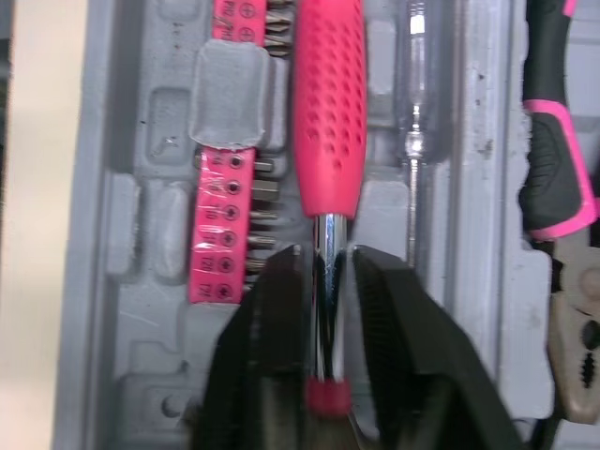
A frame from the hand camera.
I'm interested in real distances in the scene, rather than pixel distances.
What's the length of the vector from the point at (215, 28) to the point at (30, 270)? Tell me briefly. About 3.6 inches, straight-line.
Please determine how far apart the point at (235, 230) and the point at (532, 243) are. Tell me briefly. Around 3.4 inches, point to point.
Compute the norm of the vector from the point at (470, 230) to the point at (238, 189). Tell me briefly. It comes to 2.6 inches.
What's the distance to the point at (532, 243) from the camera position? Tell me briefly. Its depth is about 4.2 inches.
